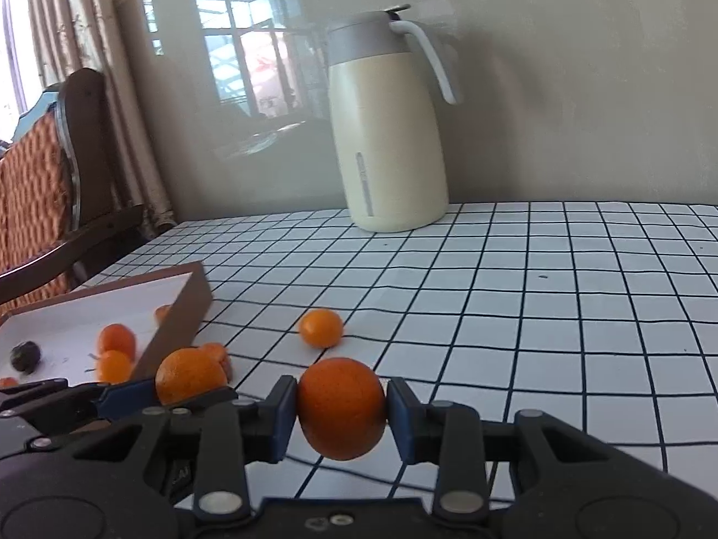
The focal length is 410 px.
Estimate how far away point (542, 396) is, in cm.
21.9
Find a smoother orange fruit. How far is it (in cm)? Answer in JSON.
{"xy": [342, 408], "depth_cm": 12.1}
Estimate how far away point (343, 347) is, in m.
0.31
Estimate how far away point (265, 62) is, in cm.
59.6
